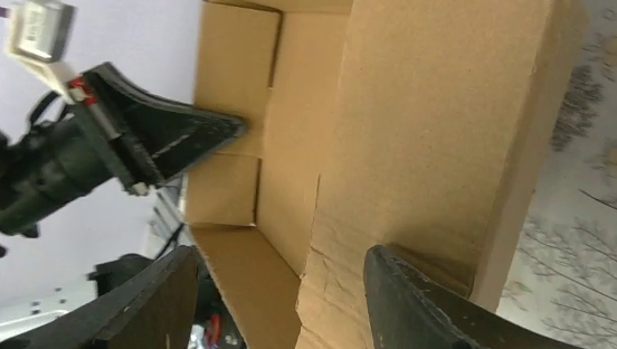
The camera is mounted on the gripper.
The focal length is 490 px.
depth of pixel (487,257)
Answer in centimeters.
12.7 centimeters

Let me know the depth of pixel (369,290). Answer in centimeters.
13.8 centimeters

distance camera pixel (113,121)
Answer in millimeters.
342 millimeters

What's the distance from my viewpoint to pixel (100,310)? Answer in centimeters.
9.0 centimeters

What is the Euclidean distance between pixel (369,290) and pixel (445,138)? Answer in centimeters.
4.7 centimeters

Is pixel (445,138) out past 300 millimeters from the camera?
no

